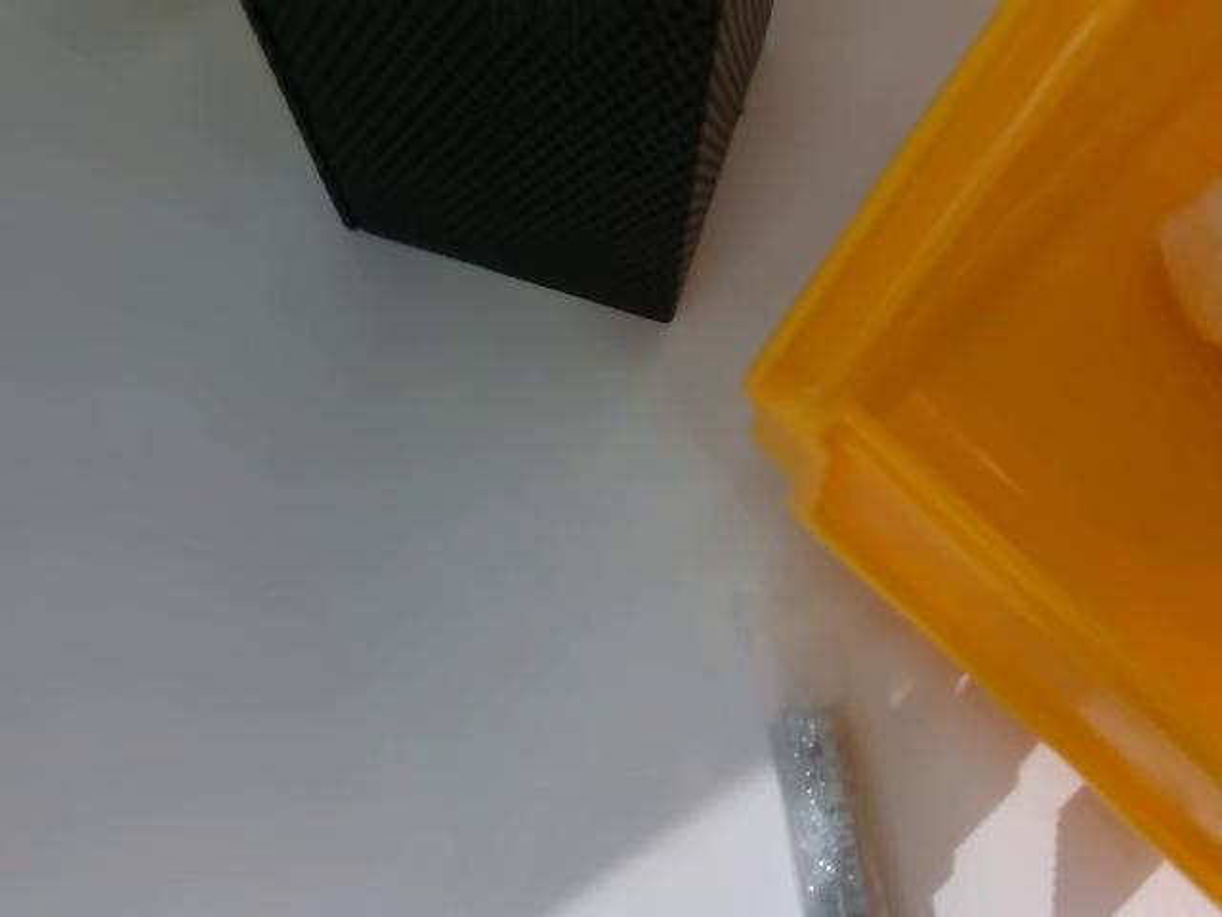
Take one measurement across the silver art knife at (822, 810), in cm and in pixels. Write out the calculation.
Real size ~ 1.2 cm
Opposite edges: (786, 818), (853, 804)
Size in pixels = sqrt((853 - 786)**2 + (818 - 804)**2) = 68 px
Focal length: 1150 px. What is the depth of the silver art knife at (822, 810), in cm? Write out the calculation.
Depth = focal length * real size / size in pixels = 1150 * 1.2 / 68 = 20.3 cm
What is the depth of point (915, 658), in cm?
21.8
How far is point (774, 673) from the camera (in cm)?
21.7
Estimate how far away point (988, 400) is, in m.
0.230
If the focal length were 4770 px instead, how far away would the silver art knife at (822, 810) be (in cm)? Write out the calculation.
Depth = focal length * real size / size in pixels = 4770 * 1.2 / 68 = 84.2 cm
